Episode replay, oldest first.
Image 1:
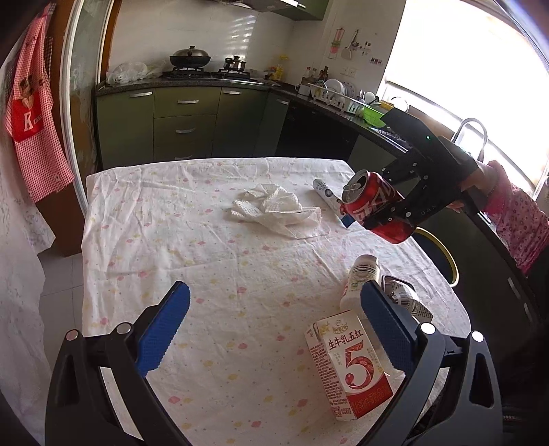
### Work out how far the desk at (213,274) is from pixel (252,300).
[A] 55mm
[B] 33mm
A

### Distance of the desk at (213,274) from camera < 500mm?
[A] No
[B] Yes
B

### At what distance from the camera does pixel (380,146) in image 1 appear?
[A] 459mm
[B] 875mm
B

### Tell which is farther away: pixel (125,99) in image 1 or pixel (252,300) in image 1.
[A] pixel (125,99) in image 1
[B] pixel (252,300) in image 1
A

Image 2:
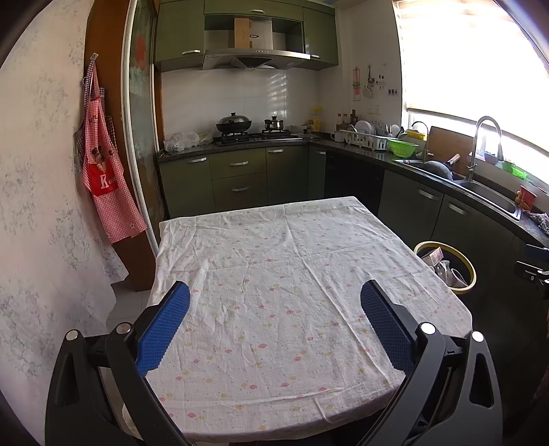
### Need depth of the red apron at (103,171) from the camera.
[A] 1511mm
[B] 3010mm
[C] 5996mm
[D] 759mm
D

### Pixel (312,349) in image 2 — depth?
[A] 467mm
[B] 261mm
B

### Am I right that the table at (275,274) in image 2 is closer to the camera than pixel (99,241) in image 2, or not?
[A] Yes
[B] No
A

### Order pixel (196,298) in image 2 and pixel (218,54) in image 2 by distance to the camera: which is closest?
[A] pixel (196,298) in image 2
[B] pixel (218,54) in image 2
A

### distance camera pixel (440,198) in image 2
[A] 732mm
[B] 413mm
A

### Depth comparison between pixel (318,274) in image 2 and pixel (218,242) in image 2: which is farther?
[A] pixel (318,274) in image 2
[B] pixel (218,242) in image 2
B

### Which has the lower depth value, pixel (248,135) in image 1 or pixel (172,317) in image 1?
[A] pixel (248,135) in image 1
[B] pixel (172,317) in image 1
B

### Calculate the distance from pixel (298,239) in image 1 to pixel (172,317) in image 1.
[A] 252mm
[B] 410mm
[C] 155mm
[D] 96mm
A

